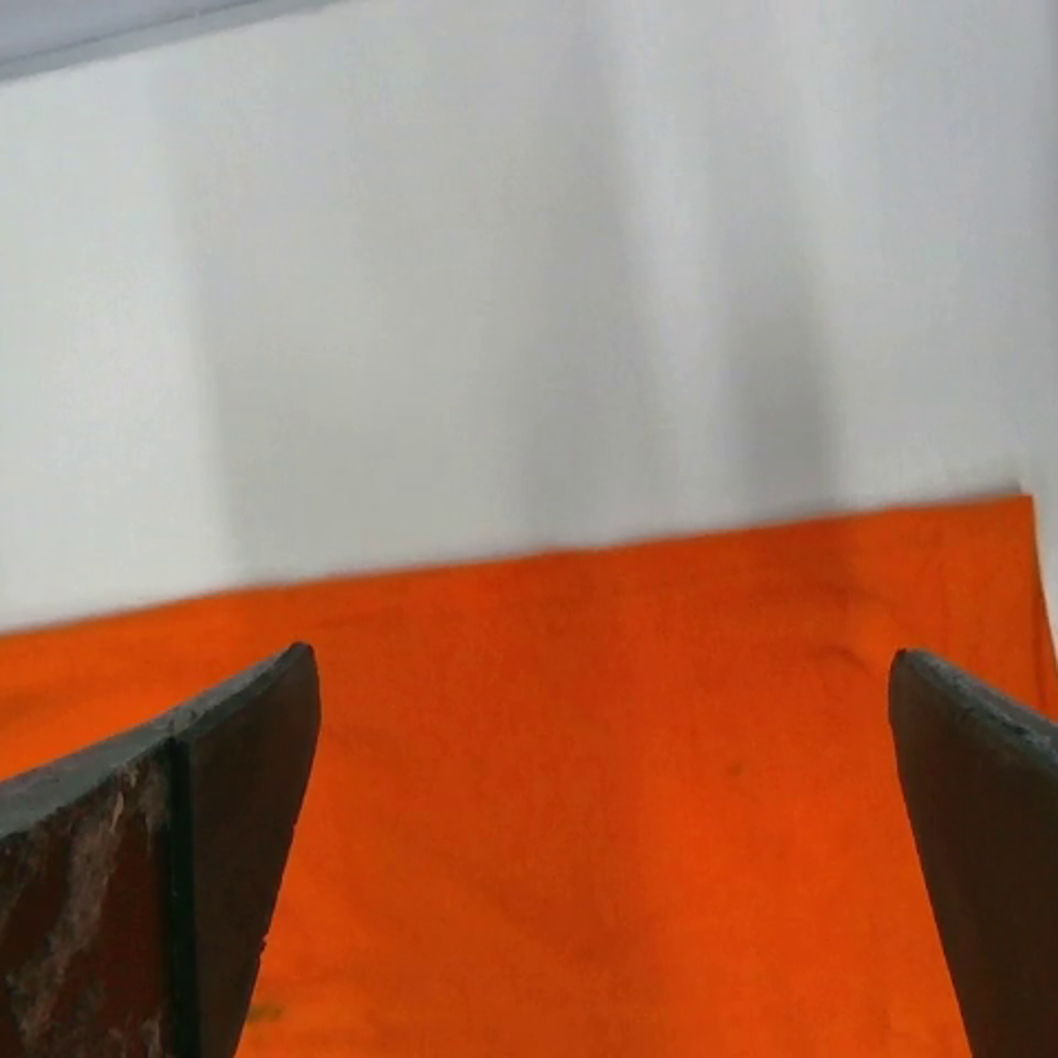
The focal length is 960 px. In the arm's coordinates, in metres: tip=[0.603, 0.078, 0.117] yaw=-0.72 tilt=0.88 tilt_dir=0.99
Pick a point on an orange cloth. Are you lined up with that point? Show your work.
Orange cloth: pixel (602, 865)
Where the gripper would land if it went straight down: (666, 617)
Error right in the picture ≈ -0.016 m
Error up in the picture ≈ -0.065 m
Picture right, in the arm's axes = (cos(yaw), sin(yaw)) = (cos(-0.72), sin(-0.72)) = (0.752, -0.659)
Picture up, in the arm's axes = (-sin(yaw), cos(yaw)) = (0.659, 0.752)
Move = error right * picture right + error up * picture up = -0.016 * (0.752, -0.659) + (-0.065) * (0.659, 0.752) = (-0.055, -0.038) m
Goal = tip + move = (0.603, 0.078) + (-0.055, -0.038) = (0.548, 0.040) m
Length of the move = sqrt((-0.055)^2 + (-0.038)^2) = 0.067 m
Lined up (within 0.02 m)? 0.067 >= 0.02, so no
